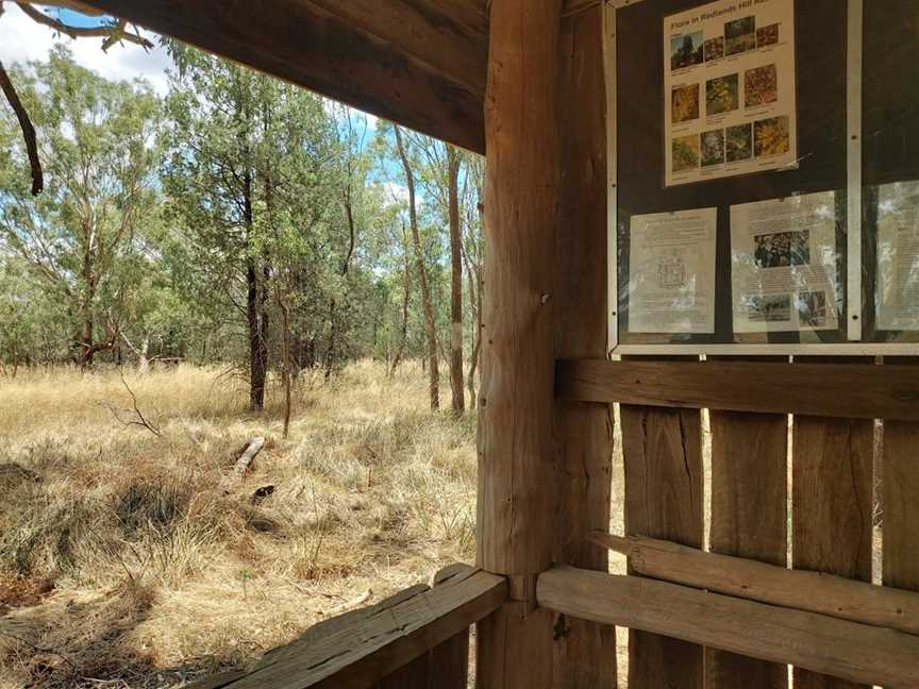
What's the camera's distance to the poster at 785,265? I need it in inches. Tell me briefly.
The poster at 785,265 lies at roughly 54.2 in from the camera.
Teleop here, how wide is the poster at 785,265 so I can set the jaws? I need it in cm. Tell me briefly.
In reality, the poster at 785,265 is 22.8 cm wide.
